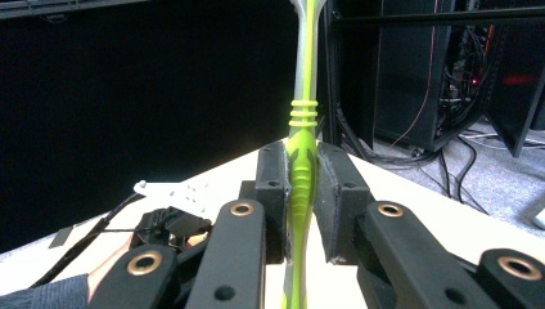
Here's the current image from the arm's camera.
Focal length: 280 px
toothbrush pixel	303,138
